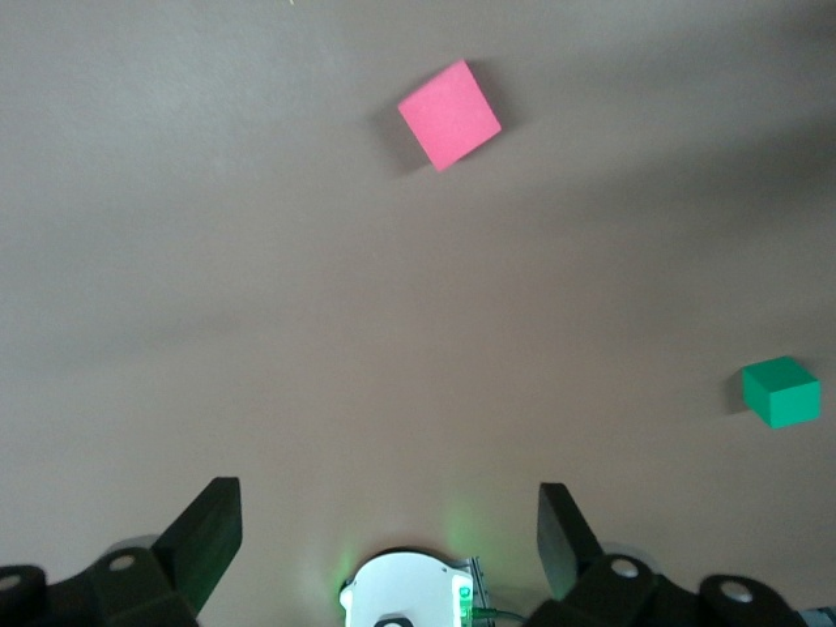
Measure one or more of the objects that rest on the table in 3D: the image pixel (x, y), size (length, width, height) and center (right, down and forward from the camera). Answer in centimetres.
1. green cube: [780, 389], [5.7, 5.4, 4.9], [38.4, 8.1, 53.6] cm

